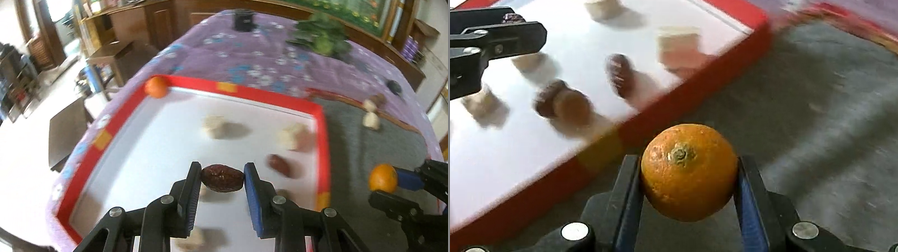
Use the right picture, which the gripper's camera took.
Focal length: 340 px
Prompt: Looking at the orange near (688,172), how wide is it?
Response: The orange near (688,172): about 3.2 cm.

